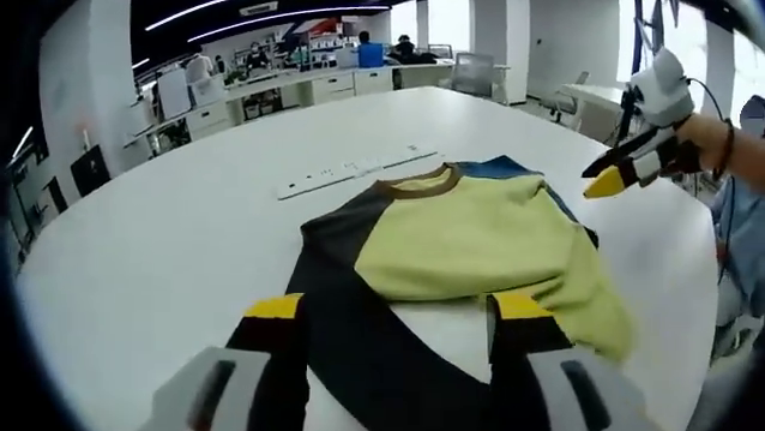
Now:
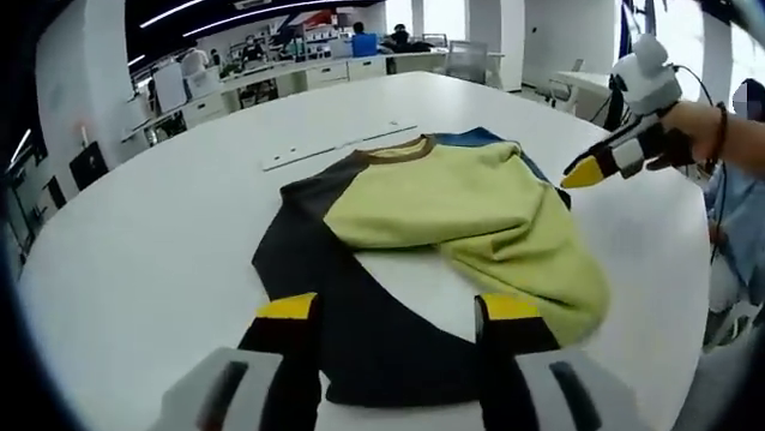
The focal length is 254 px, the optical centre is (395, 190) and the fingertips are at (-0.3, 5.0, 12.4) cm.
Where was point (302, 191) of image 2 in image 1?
[324, 229]
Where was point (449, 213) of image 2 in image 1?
[482, 260]
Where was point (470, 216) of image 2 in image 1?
[505, 265]
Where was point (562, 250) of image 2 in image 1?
[595, 298]
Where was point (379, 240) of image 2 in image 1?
[414, 292]
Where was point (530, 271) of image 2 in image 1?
[563, 319]
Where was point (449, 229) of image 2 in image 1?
[484, 280]
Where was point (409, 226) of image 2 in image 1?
[442, 275]
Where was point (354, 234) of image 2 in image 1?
[387, 285]
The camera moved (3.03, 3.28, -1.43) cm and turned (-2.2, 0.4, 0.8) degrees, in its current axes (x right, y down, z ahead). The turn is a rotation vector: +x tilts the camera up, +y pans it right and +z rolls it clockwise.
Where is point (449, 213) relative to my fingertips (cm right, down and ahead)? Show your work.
Same point in image 1: (482, 260)
Lens distortion: too large to triangulate
Depth: about 22.3 cm
Right of the camera = (x - centre x) * depth / focal length = (449 - 395) * 22.3 / 254 = 4.7 cm
Down from the camera = (y - centre y) * depth / focal length = (213 - 190) * 22.3 / 254 = 2.0 cm
Offset = (right, down, depth) - fingertips = (4.7, 2.0, 22.3) - (-0.3, 5.0, 12.4) = (5.0, -3.0, 9.9) cm
Would the fingertips close on that exact spot? no
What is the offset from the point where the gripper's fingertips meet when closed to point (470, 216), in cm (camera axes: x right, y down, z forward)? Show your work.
Same point in image 1: (505, 265)
Lens distortion: too large to triangulate
Depth: about 20.7 cm
Right of the camera: about 6.3 cm
Down from the camera: about 2.2 cm
Offset = (right, down, depth) - fingertips = (6.3, 2.2, 20.7) - (-0.3, 5.0, 12.4) = (6.6, -2.8, 8.3) cm
Would the fingertips close on that exact spot? no
